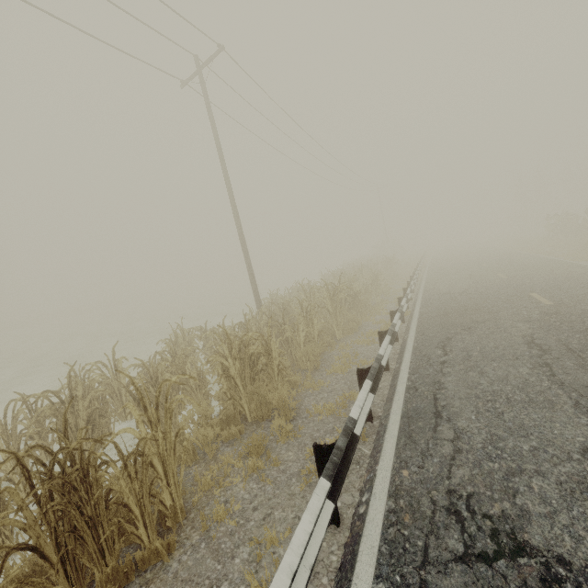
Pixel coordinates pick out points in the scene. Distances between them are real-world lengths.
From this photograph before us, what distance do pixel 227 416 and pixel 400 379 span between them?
3386 millimetres

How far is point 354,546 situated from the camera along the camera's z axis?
2734 millimetres

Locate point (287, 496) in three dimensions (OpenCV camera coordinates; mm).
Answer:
(-85, 2487, 3609)

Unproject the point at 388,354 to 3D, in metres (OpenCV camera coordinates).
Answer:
(1.77, 1.13, 5.53)

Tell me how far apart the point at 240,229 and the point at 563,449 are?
12.3 metres

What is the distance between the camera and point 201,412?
203 inches

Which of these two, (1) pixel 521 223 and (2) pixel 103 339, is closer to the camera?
(2) pixel 103 339

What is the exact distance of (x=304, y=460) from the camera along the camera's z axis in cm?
419

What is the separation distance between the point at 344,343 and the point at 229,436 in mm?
5086

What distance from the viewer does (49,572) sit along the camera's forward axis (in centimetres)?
297

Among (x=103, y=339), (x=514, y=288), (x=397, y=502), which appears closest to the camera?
(x=397, y=502)

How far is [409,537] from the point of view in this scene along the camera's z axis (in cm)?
266

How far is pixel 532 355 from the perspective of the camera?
5555 millimetres

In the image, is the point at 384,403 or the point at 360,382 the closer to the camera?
the point at 360,382

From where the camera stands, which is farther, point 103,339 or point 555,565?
point 103,339

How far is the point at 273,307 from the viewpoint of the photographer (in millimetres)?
14484

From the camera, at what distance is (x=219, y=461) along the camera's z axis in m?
4.52

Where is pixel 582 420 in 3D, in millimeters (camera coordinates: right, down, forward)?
(3536, 1551, 3609)

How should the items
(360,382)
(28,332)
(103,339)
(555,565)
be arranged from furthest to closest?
1. (28,332)
2. (103,339)
3. (360,382)
4. (555,565)

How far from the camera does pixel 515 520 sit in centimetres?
259
